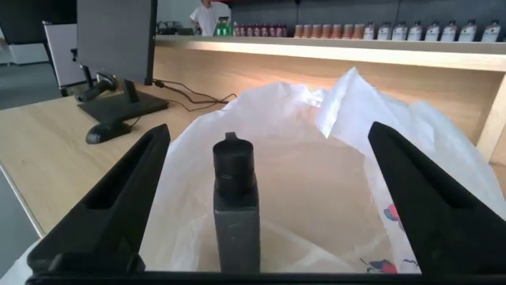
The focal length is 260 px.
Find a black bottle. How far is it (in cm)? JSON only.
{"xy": [236, 189], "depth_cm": 17.2}
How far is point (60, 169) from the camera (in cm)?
45.1
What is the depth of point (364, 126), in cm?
19.0
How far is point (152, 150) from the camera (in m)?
0.10
